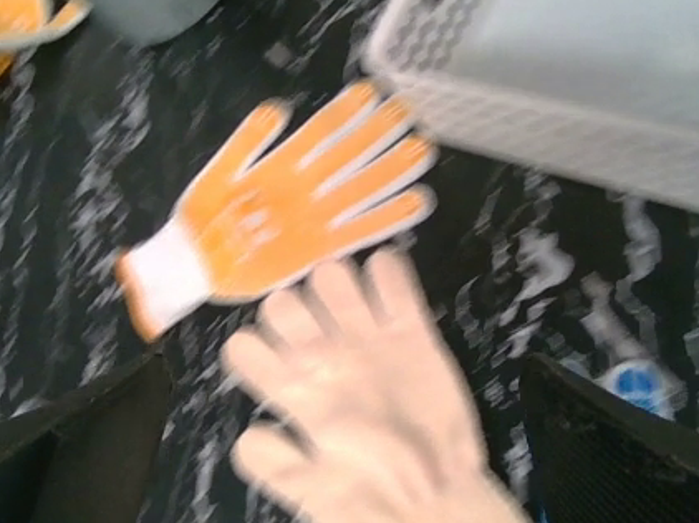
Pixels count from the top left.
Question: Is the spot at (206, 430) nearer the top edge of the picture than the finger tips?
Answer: no

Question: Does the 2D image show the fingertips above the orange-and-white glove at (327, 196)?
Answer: no

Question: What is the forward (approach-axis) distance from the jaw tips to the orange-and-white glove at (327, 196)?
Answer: about 9.6 in

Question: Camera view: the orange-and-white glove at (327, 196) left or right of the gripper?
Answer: left

